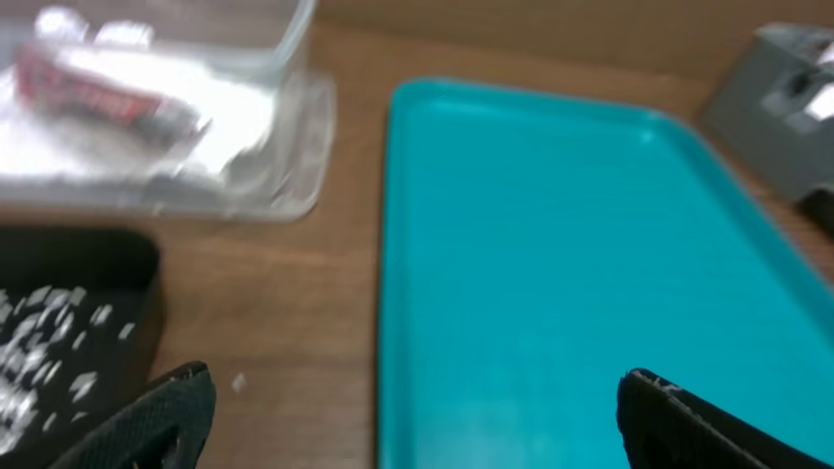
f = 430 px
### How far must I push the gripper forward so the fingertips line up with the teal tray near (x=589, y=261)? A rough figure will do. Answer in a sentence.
Looking down the gripper's axis, the fingertips are behind the teal tray by 179mm.

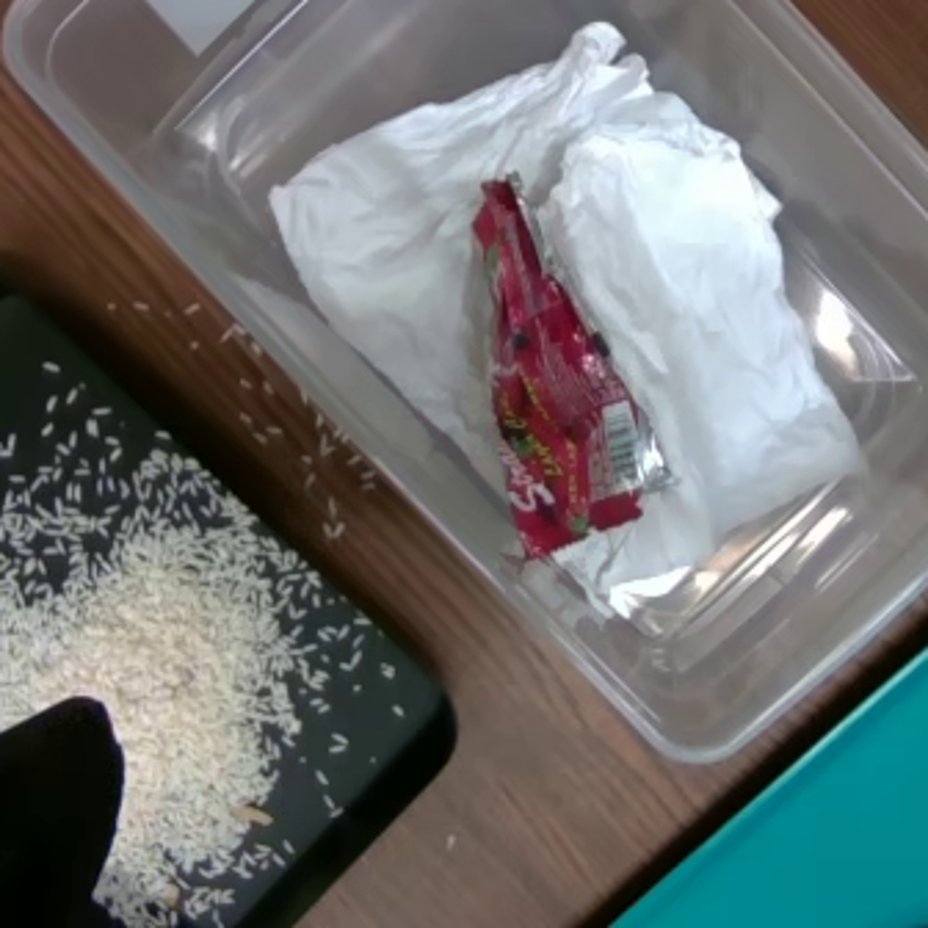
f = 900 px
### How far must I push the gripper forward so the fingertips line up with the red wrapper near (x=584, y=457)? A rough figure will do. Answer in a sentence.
Looking down the gripper's axis, the fingertips are behind the red wrapper by 219mm.

